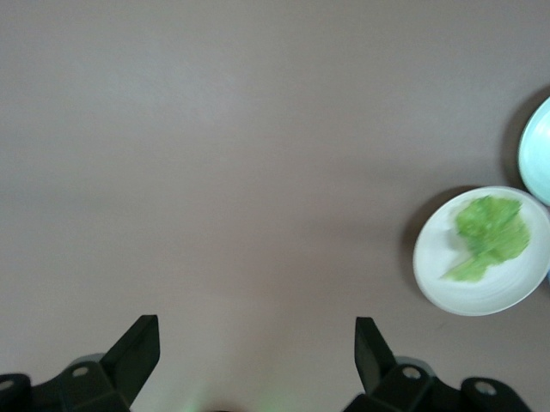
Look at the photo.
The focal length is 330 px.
Find the lettuce. Give the pixel, then the depth in millimetres.
(487, 233), 546 mm
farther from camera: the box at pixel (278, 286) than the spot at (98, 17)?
This photo doesn't show any box.
Find a beige plate. Give the pixel, then the depth in millimetres.
(447, 283), 575 mm
The spot at (51, 320) — depth (millimetres)?
634 mm.
